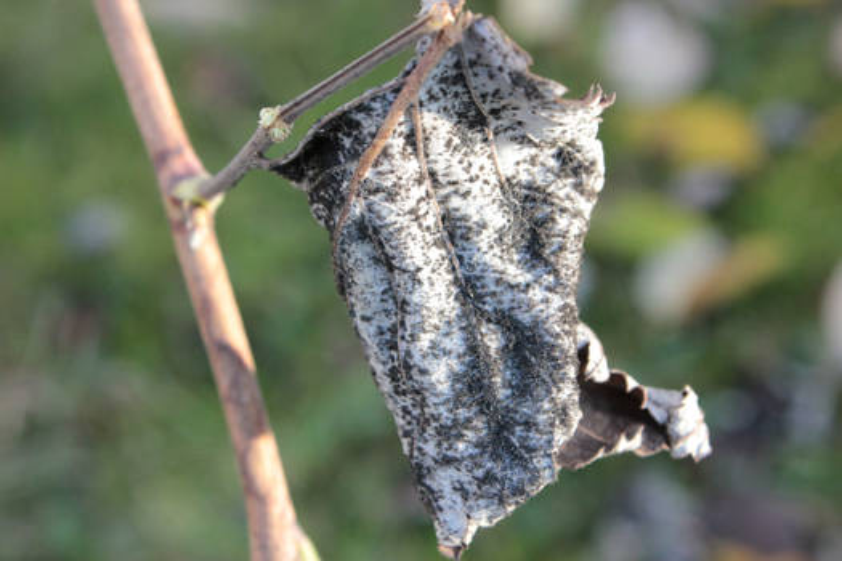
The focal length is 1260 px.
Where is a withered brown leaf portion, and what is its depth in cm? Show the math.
Location: (477, 278)
Edges: (438, 66), (515, 504)
Size in the image = sqrt((515 - 438)^2 + (504 - 66)^2) = 445 px
Physical size: about 5.8 cm
Distance = focal length * physical size / size in the image = 1260 * 5.8 / 445 = 16.4 cm
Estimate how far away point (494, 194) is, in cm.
16.2
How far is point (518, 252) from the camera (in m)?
0.165
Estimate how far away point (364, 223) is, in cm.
16.1
